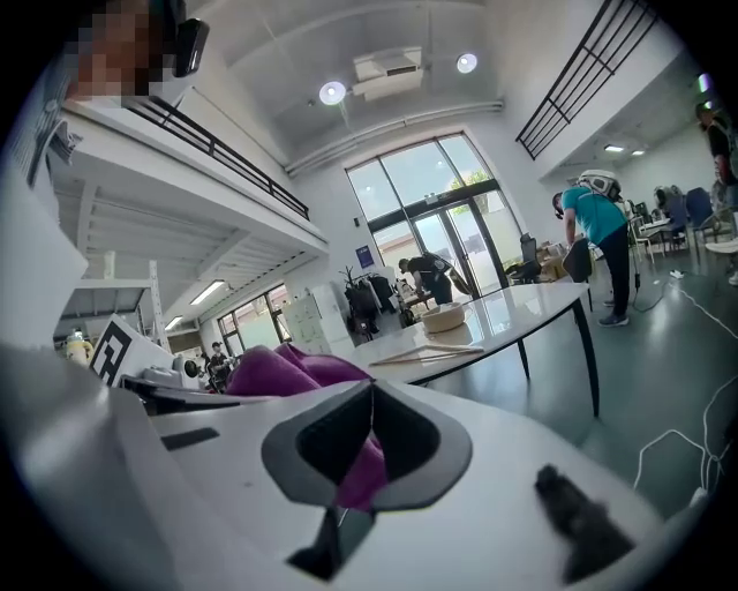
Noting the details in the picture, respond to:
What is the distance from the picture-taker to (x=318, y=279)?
4.005 m

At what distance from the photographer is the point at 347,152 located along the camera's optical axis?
380.2 cm

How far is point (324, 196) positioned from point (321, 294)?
2496 millimetres

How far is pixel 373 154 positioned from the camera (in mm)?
3890

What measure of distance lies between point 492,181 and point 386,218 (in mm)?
2971

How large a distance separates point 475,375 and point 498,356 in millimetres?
406

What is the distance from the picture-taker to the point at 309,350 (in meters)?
3.653

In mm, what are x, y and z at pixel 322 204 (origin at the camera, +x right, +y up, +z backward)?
(-1255, 2236, -3981)

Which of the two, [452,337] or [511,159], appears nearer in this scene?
[452,337]

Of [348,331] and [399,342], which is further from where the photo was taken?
[348,331]

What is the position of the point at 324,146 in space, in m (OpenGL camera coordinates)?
(-1.216, 3.758, -3.545)

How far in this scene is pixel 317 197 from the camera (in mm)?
3995

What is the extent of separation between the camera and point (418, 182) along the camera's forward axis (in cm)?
391.0

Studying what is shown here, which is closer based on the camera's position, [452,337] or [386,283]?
[452,337]

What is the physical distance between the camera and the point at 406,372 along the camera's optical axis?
0.558m

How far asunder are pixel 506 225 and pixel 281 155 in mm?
5768

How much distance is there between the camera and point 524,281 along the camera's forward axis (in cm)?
289.2

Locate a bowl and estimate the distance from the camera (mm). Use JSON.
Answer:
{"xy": [445, 319], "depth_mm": 760}
